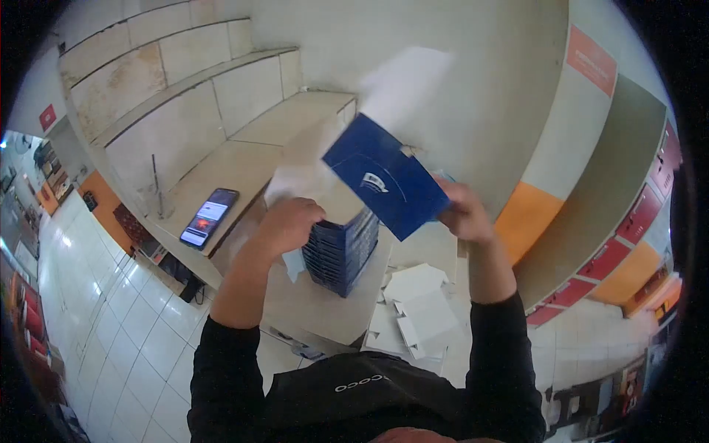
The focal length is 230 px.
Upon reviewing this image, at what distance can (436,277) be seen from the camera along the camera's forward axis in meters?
0.826

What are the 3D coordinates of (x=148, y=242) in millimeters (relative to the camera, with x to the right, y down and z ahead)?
(-1602, 181, 1383)

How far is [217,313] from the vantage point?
0.294 m

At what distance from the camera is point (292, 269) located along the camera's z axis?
0.504m

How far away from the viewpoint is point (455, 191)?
0.837 ft

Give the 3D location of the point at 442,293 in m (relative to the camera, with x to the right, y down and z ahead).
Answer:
(0.392, 0.279, 0.778)

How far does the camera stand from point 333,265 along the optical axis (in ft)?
1.544

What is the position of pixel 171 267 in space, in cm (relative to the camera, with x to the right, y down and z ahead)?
(-129.0, 35.8, 135.9)

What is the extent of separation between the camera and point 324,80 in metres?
0.943

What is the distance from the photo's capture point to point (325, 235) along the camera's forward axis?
419mm

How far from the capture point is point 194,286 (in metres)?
1.310

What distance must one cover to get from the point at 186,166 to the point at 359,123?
625 millimetres

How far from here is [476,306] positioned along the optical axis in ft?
1.056

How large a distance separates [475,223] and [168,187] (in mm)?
719

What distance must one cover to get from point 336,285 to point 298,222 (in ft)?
0.827
